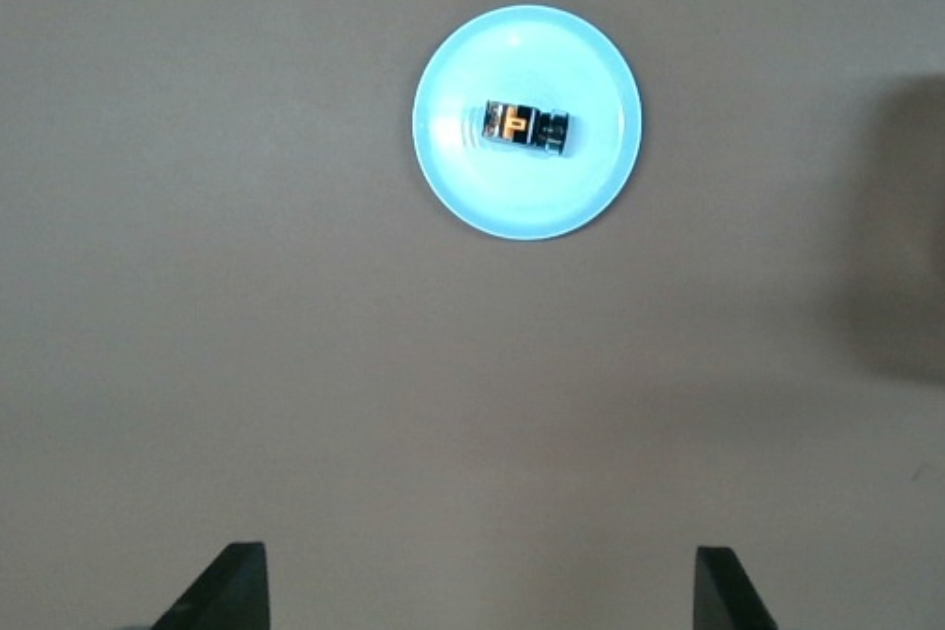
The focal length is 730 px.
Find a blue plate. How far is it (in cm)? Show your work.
Position in the image: (540, 59)
Opposite edges: (526, 6), (526, 239)
Span in the image = 239 - 6 = 233 px
True span ≈ 18.4 cm
Distance = focal length · true span / span in the image = 730 · 18.4 / 233 = 57.6 cm
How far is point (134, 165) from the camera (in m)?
0.61
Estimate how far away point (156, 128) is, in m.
0.61
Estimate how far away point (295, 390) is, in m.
0.64
